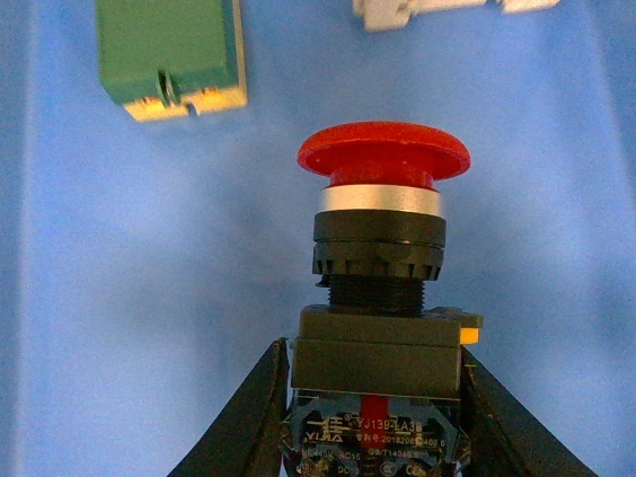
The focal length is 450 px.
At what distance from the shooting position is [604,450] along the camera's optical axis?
0.134 m

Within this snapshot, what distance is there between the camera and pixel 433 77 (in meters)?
0.164

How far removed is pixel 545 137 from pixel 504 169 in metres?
0.019

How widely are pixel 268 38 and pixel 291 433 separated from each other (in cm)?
14.5

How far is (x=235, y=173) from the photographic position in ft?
0.532

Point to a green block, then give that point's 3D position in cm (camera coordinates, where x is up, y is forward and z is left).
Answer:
[169, 38], at (6.2, 14.2, 4.6)

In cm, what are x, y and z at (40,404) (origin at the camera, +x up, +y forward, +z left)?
(-5.6, 15.1, 9.5)

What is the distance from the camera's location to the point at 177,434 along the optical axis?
0.477 ft

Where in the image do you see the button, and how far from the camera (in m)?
(380,255), 0.083 m

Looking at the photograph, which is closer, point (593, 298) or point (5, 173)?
point (593, 298)

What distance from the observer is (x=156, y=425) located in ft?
0.480

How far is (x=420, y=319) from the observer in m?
0.081

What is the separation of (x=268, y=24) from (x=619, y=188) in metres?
0.139

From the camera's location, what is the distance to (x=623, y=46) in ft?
0.525

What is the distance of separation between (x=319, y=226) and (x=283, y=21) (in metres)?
0.116

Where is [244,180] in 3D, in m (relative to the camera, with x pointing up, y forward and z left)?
(0.020, 0.161, 0.026)

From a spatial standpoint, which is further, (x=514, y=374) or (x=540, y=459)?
(x=514, y=374)

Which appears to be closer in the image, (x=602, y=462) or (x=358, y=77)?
(x=602, y=462)

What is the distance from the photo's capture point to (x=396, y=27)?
0.167m
